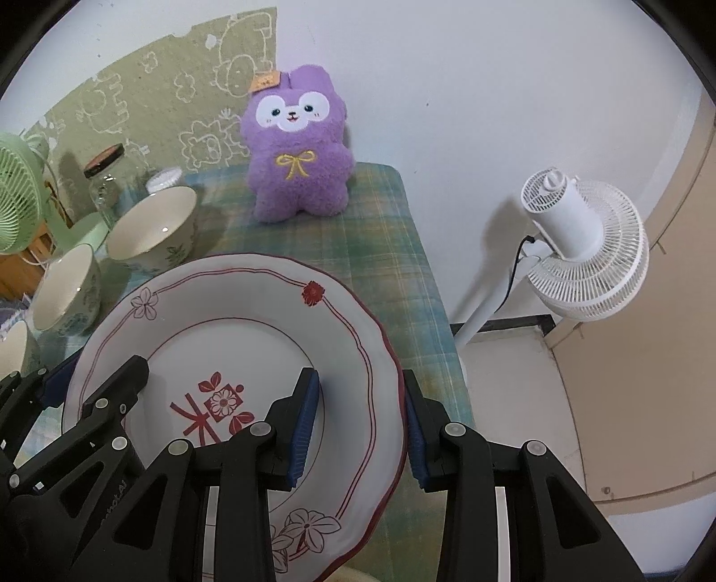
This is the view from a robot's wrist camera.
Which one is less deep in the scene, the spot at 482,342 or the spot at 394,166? the spot at 394,166
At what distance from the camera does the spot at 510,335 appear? about 1.07 meters
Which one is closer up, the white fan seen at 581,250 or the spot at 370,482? the spot at 370,482
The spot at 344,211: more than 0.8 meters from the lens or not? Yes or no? no
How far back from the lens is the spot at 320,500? about 0.09 meters
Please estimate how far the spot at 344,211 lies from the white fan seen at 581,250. about 0.40 meters
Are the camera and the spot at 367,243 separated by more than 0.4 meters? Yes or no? no
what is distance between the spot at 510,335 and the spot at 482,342 about 0.16 meters
